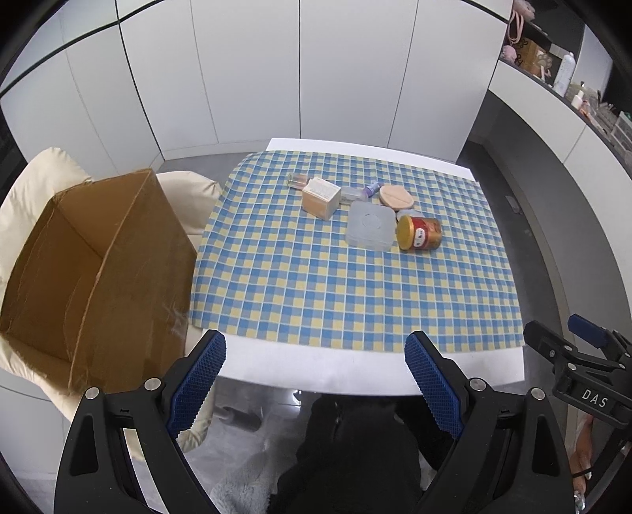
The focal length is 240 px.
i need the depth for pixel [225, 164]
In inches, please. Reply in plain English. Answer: From the viewpoint of this photo, pixel [225, 164] is 47.2 inches away.
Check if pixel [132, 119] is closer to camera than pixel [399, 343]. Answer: no
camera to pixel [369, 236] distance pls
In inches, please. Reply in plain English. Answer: The depth at pixel [369, 236] is 14.7 inches.
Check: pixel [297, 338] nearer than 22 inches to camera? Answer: yes
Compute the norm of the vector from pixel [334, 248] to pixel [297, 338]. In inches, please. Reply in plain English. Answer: The distance from pixel [334, 248] to pixel [297, 338] is 6.2 inches.
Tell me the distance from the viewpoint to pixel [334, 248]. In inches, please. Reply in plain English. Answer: From the viewpoint of this photo, pixel [334, 248] is 15.5 inches away.
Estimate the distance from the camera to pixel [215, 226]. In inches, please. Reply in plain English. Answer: The camera sees pixel [215, 226] at a depth of 15.6 inches.
